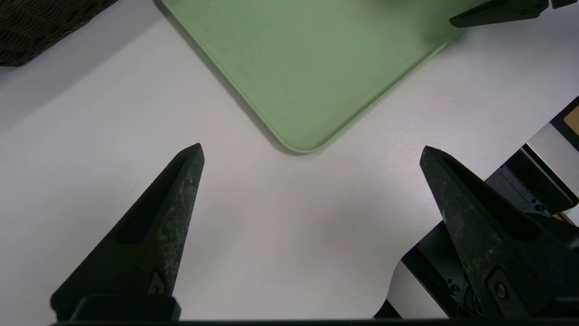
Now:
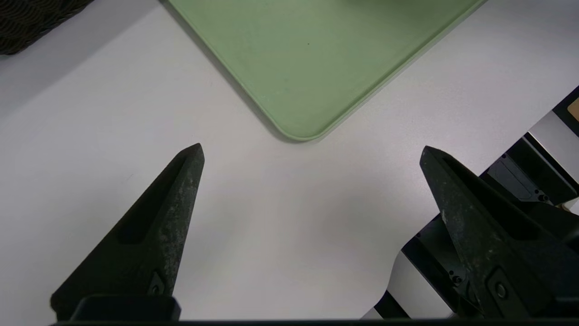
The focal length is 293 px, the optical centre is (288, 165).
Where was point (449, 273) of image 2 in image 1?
[448, 282]
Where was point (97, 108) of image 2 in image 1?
[101, 119]
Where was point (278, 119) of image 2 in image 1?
[280, 131]
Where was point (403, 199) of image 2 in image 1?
[403, 211]
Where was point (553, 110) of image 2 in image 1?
[551, 122]
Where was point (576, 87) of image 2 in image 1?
[575, 98]
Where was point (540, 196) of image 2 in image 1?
[537, 206]
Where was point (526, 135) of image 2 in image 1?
[525, 146]
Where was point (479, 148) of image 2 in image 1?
[477, 158]
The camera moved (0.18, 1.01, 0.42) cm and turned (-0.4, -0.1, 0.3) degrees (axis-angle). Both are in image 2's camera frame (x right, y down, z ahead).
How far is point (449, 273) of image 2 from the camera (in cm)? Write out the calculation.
Match in image 1: (448, 282)
Lens distortion: small
Corrected for the turn = (448, 282) rotated by (0.4, 0.1, -0.3) degrees = (449, 279)
Disparity in y = 279 - 273 = 6 px, too small to triangulate
Depth by eye ≈ 40.2 cm
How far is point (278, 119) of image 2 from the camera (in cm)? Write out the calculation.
Match in image 1: (280, 131)
Lens distortion: small
Corrected for the turn = (280, 131) rotated by (0.4, 0.1, -0.3) degrees = (280, 129)
Disparity in y = 129 - 119 = 10 px
Pixels from centre = 129 - 165 = -36 px
Depth = (focal length × move down - pixels from centre × move ahead) / disparity = (293 × 1.01 - (-36) × 0.42) / 10 = (295.93 - (-15.12)) / 10 = 311.05 / 10 = 31.1 cm
